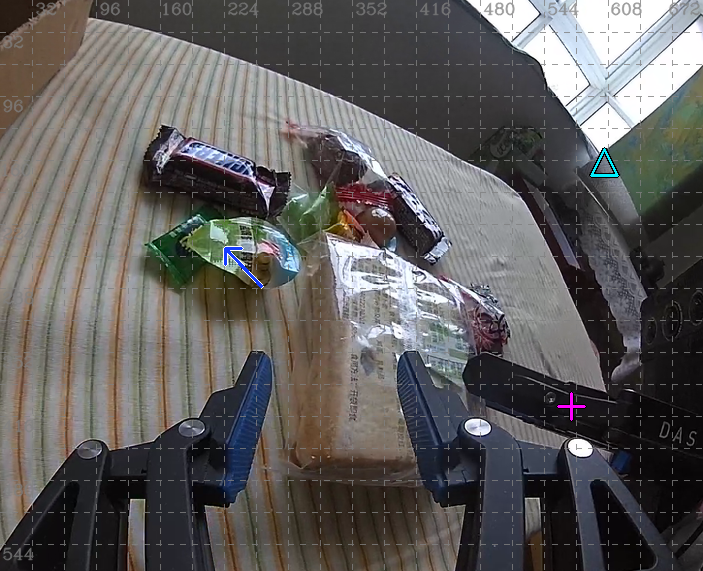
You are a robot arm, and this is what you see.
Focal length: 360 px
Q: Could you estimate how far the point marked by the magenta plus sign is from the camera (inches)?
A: 4.3 inches
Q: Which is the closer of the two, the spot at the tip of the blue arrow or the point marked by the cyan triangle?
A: the spot at the tip of the blue arrow
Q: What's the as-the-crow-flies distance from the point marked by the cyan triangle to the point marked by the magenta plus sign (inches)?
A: 52.0 inches
